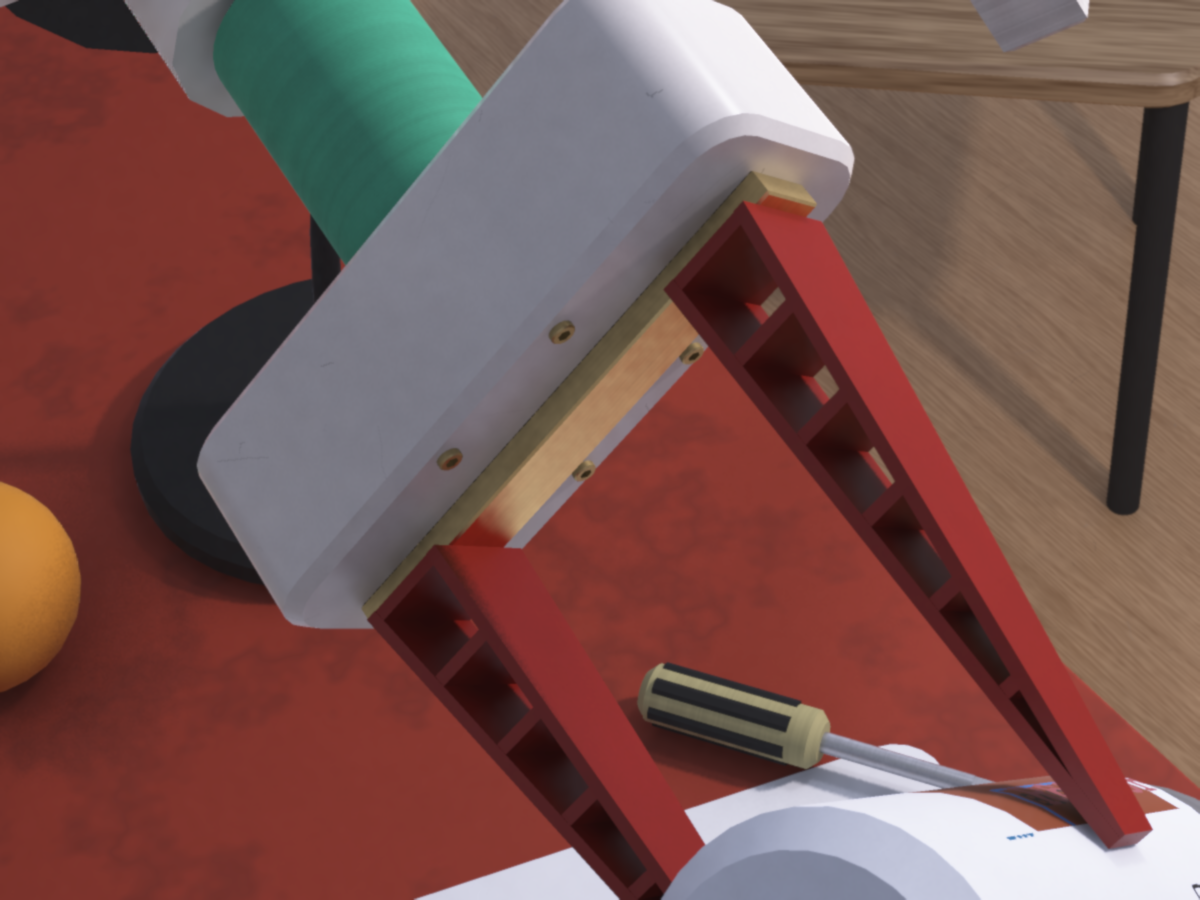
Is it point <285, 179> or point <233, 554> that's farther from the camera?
Farther: point <285, 179>
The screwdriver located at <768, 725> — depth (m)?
Around 0.746 m.
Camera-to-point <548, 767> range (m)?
Looks like 0.448 m.
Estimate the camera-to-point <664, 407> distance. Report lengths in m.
Approximately 0.877 m.
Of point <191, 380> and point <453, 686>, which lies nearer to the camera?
Closer: point <453, 686>
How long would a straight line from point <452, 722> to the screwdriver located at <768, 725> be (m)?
Looks like 0.107 m.
